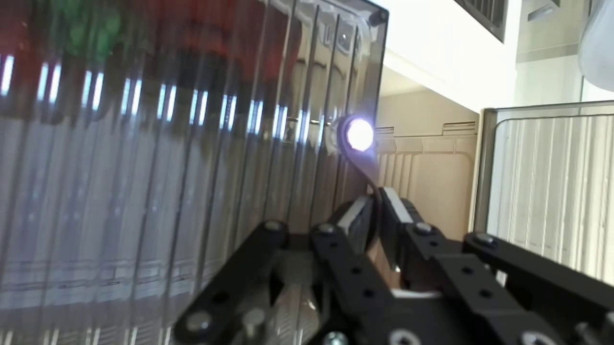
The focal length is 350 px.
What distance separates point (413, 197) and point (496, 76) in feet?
0.506

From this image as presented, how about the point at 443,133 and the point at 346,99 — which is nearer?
the point at 346,99

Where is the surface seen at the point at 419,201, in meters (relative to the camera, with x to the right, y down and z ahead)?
(0.129, 0.033, 0.401)

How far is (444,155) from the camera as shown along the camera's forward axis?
1.262 ft

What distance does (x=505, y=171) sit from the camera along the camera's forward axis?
30.6 centimetres

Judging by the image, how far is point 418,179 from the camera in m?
0.406

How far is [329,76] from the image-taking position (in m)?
0.184

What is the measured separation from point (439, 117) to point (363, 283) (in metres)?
0.334

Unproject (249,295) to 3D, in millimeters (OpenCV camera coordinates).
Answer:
(-15, 33, 94)

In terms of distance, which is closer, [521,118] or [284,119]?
[284,119]

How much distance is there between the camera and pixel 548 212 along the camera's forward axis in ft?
0.935

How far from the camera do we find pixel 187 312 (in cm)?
8.8

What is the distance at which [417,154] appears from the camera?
411 mm

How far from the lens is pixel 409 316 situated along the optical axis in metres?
0.080

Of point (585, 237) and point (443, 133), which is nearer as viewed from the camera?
point (585, 237)

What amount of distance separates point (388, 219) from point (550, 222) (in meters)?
0.218

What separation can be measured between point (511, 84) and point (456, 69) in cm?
9.3
